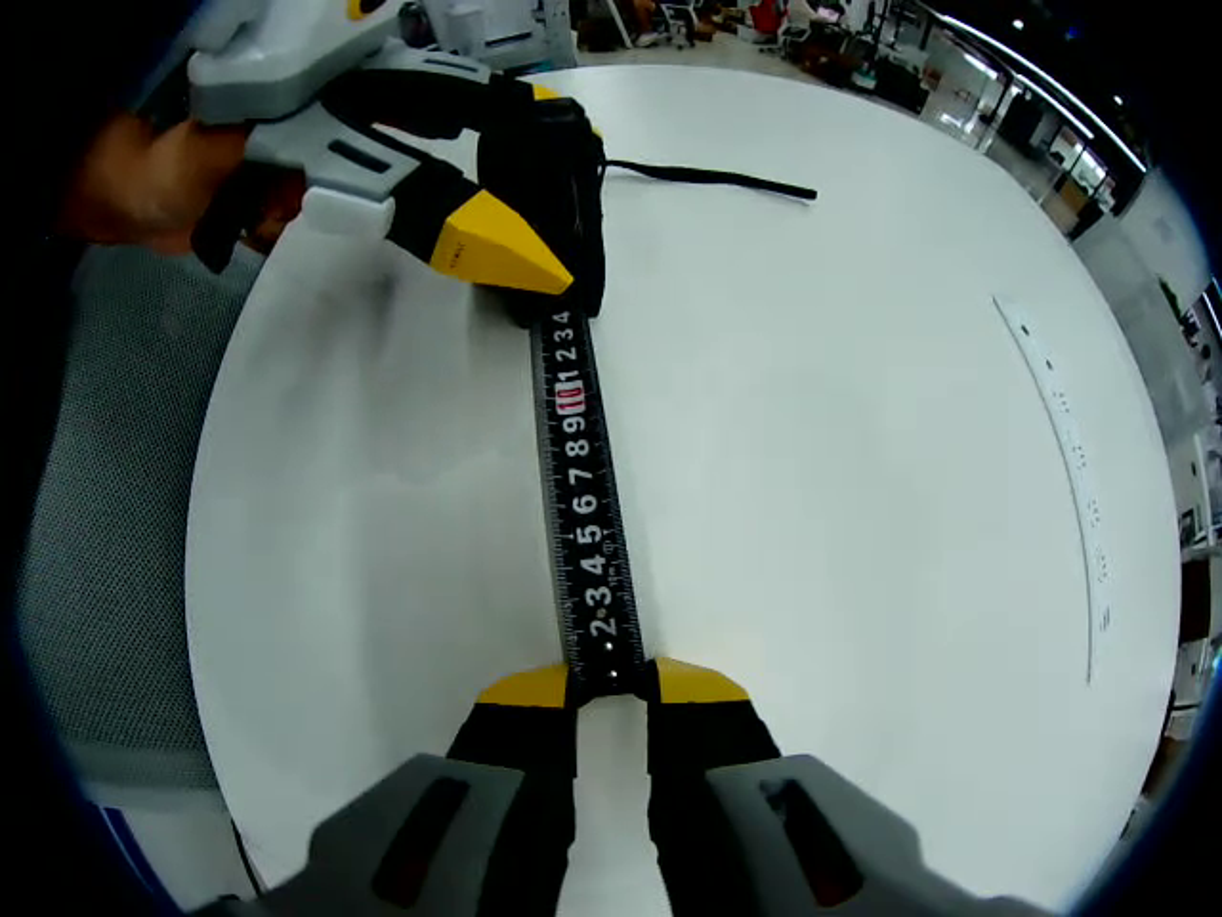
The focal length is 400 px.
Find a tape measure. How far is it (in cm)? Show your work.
Location: (596, 602)
Opposite edges: (546, 511), (618, 499)
Size in the image = √((618 - 546)² + (511 - 499)²) = 73 px
Real size ≈ 2.3 cm
Depth = focal length · real size / size in the image = 400 · 2.3 / 73 = 12.6 cm
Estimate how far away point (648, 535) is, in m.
0.14
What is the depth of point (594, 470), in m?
0.13
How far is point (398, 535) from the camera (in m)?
0.14
